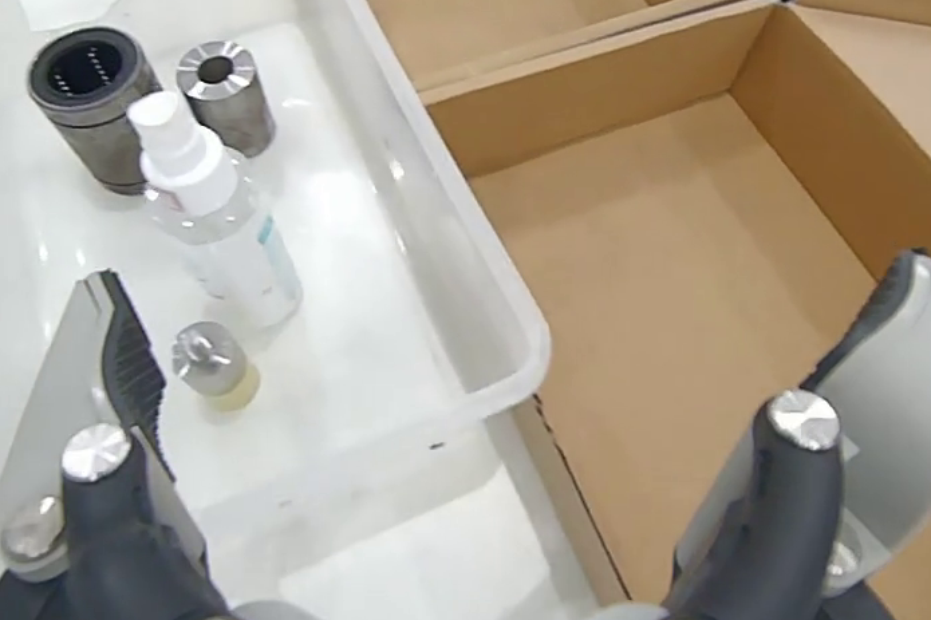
[request] Would rotating the camera to the right push the stubby metal plug further from the centre of view?
[reply] yes
[request] A card covers exactly one half of the image, right or left. Which half must it be if the stubby metal plug is showing?
[reply] right
[request] If I poke the right side of the dark cylindrical bearing, as seen in the image, does it move closer to the grey steel bushing?
[reply] no
[request] If this photo were rotated 90 degrees clockwise, would the dark cylindrical bearing be above or below the grey steel bushing?
[reply] above
